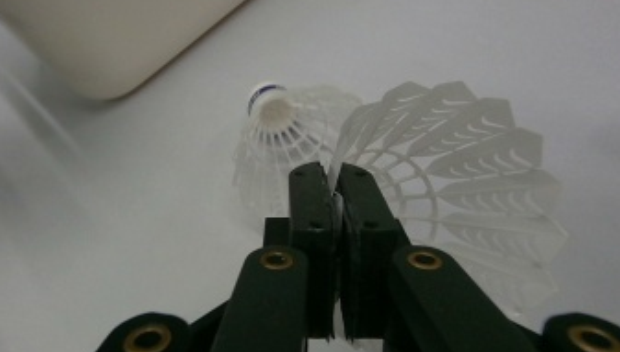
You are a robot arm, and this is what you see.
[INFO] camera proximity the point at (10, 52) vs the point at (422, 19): the point at (422, 19)
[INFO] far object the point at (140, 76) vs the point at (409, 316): the point at (140, 76)
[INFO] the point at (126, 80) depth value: 260 mm
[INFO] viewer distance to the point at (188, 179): 215 mm
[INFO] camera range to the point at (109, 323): 176 mm
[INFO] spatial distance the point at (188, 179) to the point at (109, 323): 79 mm
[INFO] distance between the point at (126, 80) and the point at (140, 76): 10 mm
